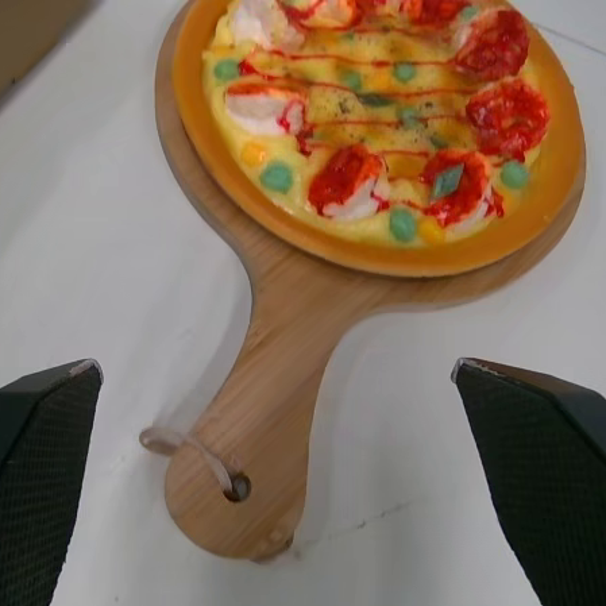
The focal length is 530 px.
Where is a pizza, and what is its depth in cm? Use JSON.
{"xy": [390, 122], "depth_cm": 22.5}
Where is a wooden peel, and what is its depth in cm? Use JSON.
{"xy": [309, 300], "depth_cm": 20.8}
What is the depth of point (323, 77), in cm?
23.0
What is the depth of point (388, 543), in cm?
18.9
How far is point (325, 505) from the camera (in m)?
0.19
